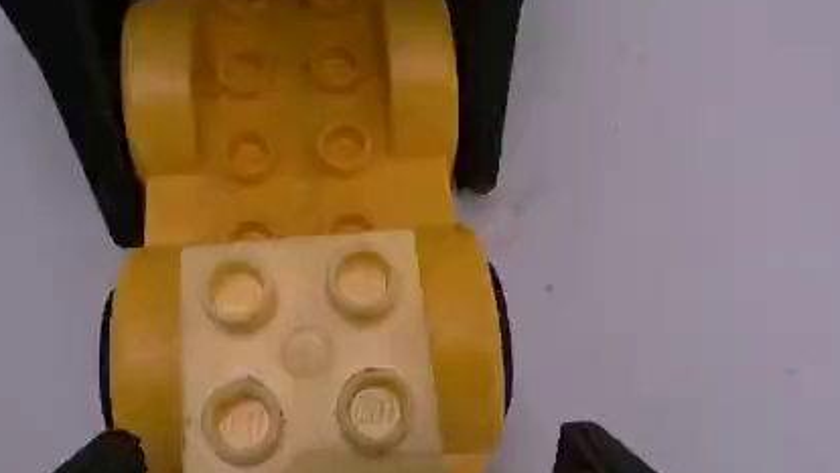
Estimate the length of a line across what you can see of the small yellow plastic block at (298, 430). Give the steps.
Physical size: about 3.2 cm
Edges: (184, 441), (439, 418)
Apparent size = sqrt((439 - 184)^2 + (441 - 418)^2) = 256 px
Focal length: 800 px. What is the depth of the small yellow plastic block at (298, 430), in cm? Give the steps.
Depth = focal length * physical size / apparent size = 800 * 3.2 / 256 = 10.0 cm
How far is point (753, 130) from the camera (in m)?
0.16
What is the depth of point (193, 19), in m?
0.13
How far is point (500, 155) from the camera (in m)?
0.14
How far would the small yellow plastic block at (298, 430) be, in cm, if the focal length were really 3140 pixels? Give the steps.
Depth = focal length * physical size / apparent size = 3140 * 3.2 / 256 = 39.2 cm
